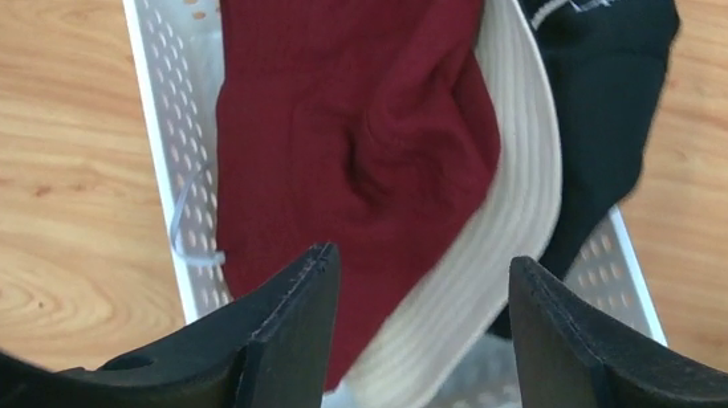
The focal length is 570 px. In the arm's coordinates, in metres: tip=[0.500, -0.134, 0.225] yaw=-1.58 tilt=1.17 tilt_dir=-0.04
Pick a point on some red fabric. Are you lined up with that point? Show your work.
Red fabric: at (360, 127)
Going straight down, the gripper lands at: (406, 311)
Offset right in the picture ≈ -0.025 m
Offset up in the picture ≈ 0.081 m
Picture right, in the arm's axes = (cos(yaw), sin(yaw)) = (cos(-1.58), sin(-1.58)) = (-0.009, -1.000)
Picture up, in the arm's axes = (-sin(yaw), cos(yaw)) = (1.000, -0.009)
Move = offset right × picture right + offset up × picture up = -0.025 × (-0.009, -1.000) + 0.081 × (1.000, -0.009) = (0.081, 0.024) m
New position = tip + move = (0.500, -0.134) + (0.081, 0.024) = (0.581, -0.110) m
Length of the move = √(0.081² + 0.024²) = 0.084 m
Lined up (within 0.02 m)? 0.084 ≥ 0.02, so no
